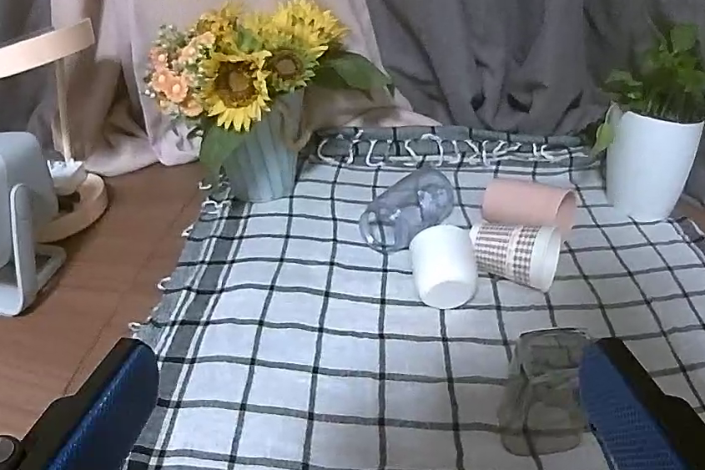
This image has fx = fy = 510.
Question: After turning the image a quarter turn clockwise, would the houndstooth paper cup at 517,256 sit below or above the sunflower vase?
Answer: Below

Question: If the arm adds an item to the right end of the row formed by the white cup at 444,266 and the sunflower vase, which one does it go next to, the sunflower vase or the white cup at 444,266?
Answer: The white cup

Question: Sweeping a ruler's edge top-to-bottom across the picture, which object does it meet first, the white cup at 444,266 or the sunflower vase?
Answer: The sunflower vase

